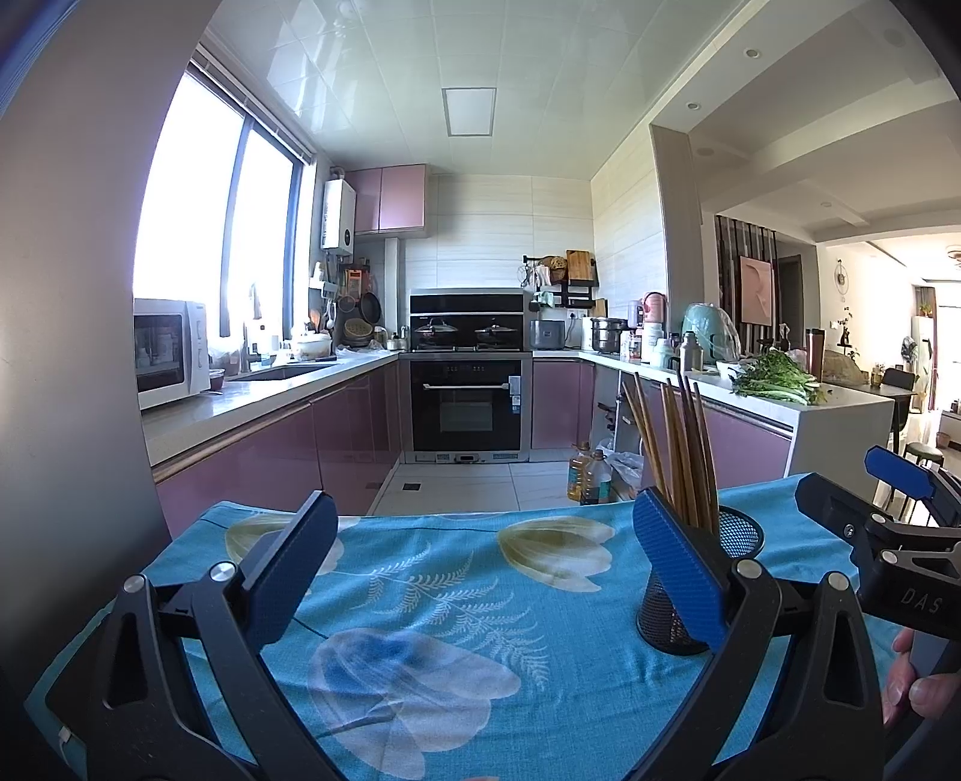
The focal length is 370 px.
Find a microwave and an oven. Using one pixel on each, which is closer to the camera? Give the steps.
Microwave: at (172, 361), depth ≈ 64.8 cm
Oven: at (468, 402), depth ≈ 257.4 cm
Depths: 64.8 < 257.4
Answer: microwave
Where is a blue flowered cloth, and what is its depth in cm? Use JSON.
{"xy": [445, 646], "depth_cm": 23.6}
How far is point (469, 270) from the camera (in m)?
2.973
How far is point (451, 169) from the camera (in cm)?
269.4
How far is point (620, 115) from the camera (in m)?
1.714
